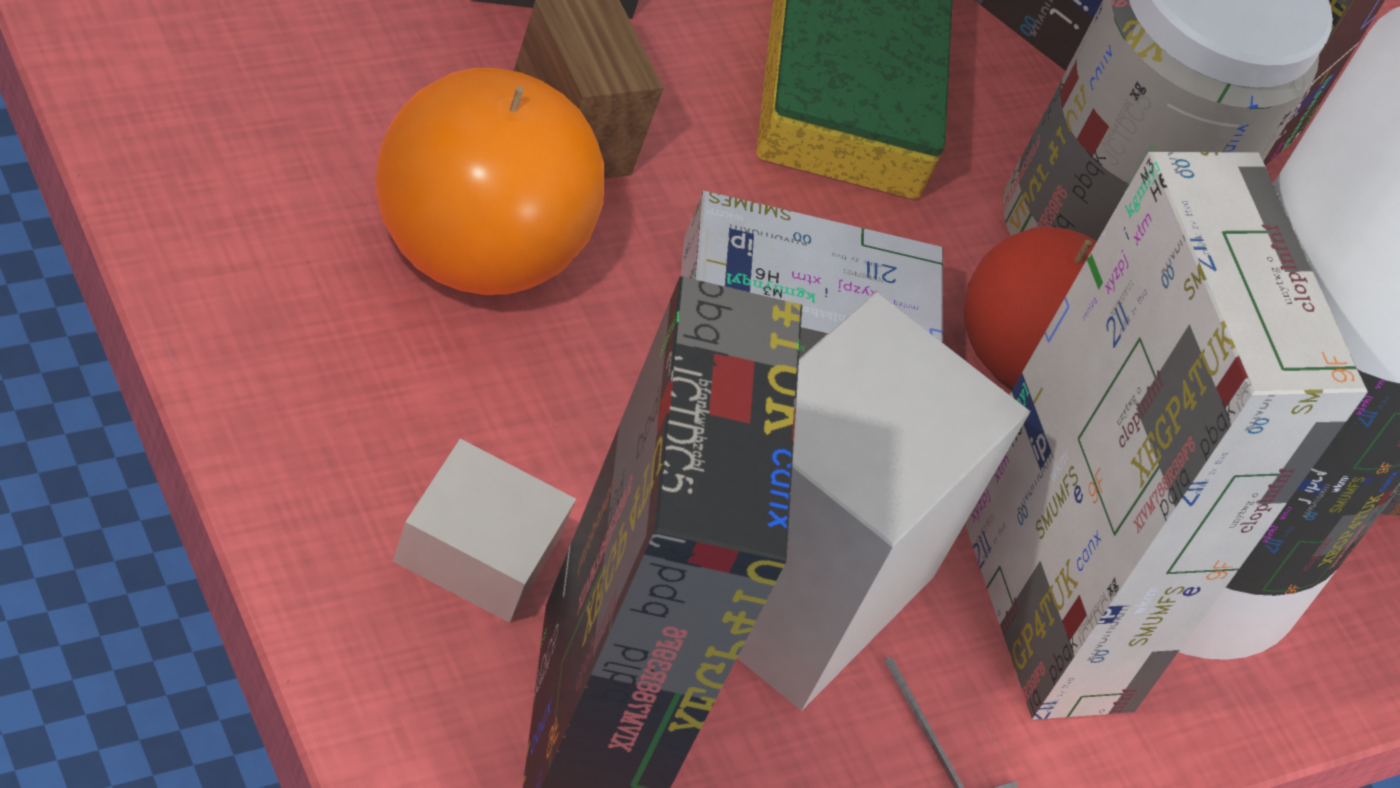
(1) From the block at 483,530, how far is the box at 873,489?
Solution: Roughly 12.9 centimetres.
(2) How far is pixel 474,564 located from pixel 1069,101?
Solution: Around 28.9 centimetres, point to point.
(3) How long would a straight line from pixel 1004,383 to pixel 953,199 be?
Solution: They're about 8.8 centimetres apart.
(4) Tell me the distance from the viewpoint to the block at 483,530.
Solution: Close to 90.6 centimetres.
(5) please estimate depth for pixel 1315,603
Solution: I'd estimate 101.2 centimetres.
(6) How far from the camera would you say the box at 873,489 is?
Solution: 86.3 centimetres.
(7) Can you tell how much farther the camera is from pixel 983,39 than from pixel 891,461?
Solution: Just about 27.8 centimetres.
